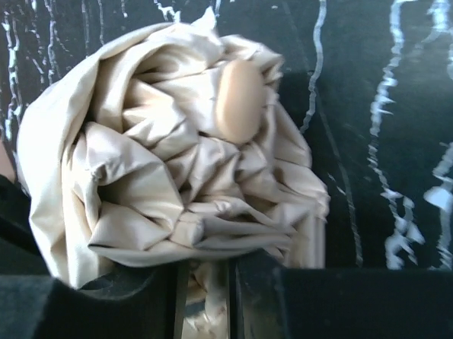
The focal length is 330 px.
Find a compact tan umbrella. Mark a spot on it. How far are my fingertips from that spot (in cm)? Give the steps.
Where the fingertips would meet: pixel (206, 224), depth ≈ 14.9 cm
Compact tan umbrella: pixel (167, 178), depth ≈ 8.8 cm
Forward = object depth − fingertip depth = 8.8 − 14.9 = -6.1 cm
Right of the fingertips ≈ -0.7 cm
Down from the fingertips ≈ -2.0 cm
Straight-line distance = √(forward² + right² + down²) = √((-6.1)² + (-0.7)² + (-2.0)²) = 6.5 cm
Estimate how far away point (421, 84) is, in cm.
10.7
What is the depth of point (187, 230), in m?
0.089
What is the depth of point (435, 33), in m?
0.102
